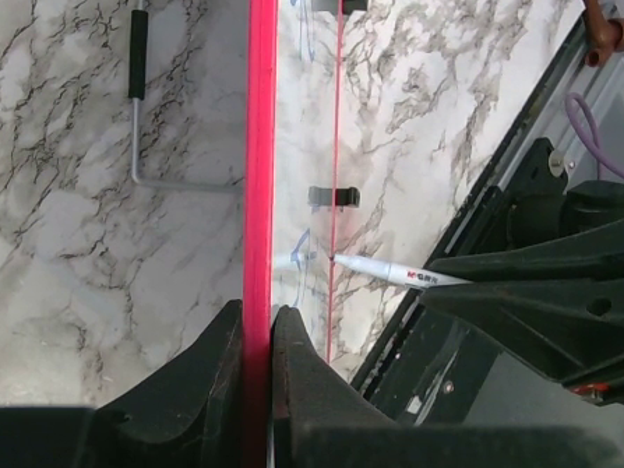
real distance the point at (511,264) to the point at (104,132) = 24.0 centimetres.
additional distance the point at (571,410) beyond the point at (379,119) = 21.3 centimetres.
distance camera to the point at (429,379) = 51.4 centimetres.
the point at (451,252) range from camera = 52.6 centimetres.
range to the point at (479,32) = 53.5 centimetres.
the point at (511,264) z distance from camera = 25.8 centimetres.
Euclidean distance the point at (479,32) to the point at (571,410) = 45.7 centimetres.
